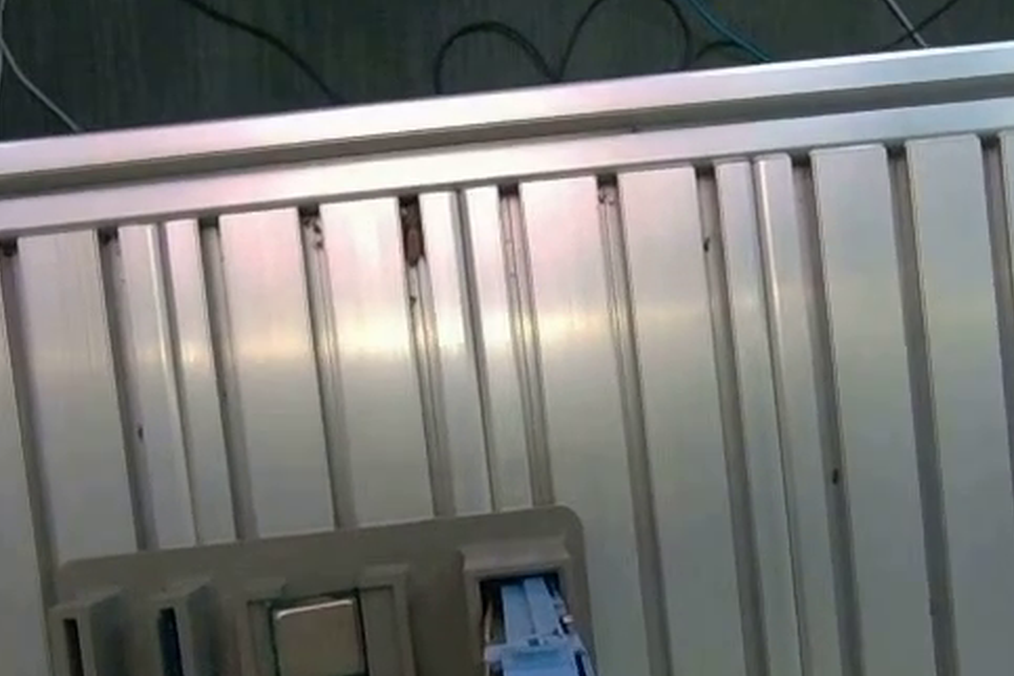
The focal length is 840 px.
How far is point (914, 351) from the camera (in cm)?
34.2
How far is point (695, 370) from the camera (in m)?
0.338
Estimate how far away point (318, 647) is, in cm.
31.7
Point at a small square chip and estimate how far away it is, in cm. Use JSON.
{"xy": [315, 643], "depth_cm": 31.7}
